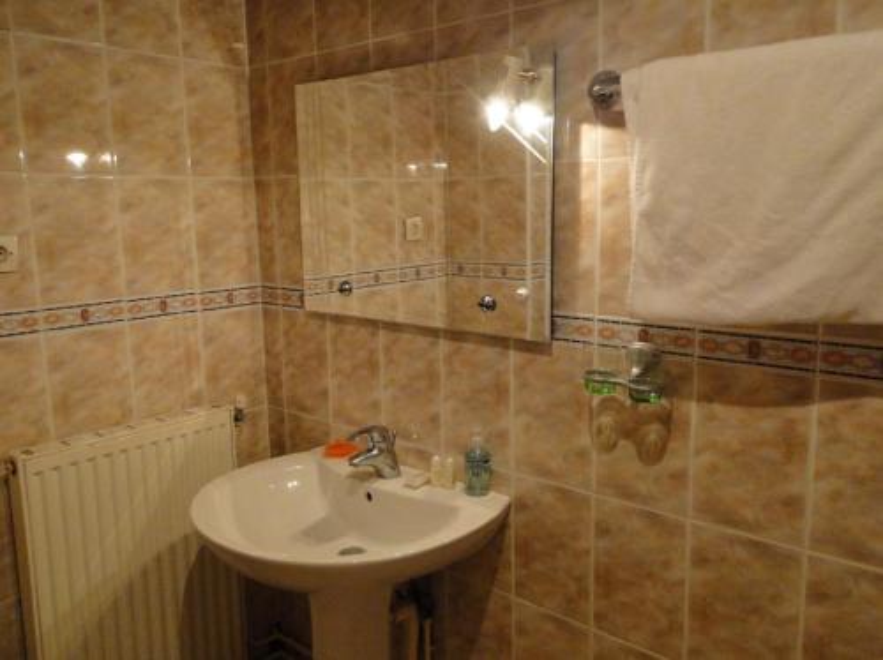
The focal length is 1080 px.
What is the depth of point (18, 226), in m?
2.476
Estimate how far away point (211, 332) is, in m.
2.885
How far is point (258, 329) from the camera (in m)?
3.006
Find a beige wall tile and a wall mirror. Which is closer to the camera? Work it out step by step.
Beige wall tile: pixel (751, 449), depth ≈ 205.5 cm
Wall mirror: pixel (431, 193), depth ≈ 248.6 cm
Comparison: 205.5 < 248.6
Closer: beige wall tile
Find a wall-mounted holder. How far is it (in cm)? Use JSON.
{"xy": [636, 378], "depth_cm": 214.4}
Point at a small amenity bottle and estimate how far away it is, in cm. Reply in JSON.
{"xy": [477, 468], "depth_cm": 242.1}
